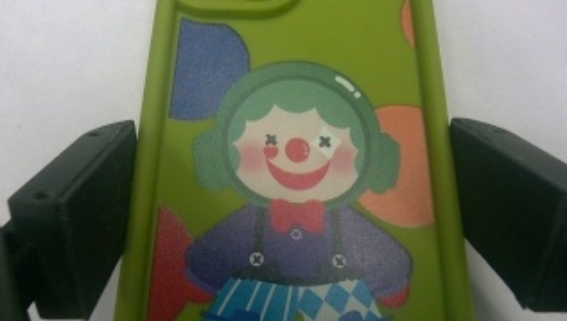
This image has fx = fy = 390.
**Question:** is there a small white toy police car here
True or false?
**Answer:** false

**Question:** Point to the case, then give the depth in inches.
**Answer:** (x=296, y=158), 3 inches

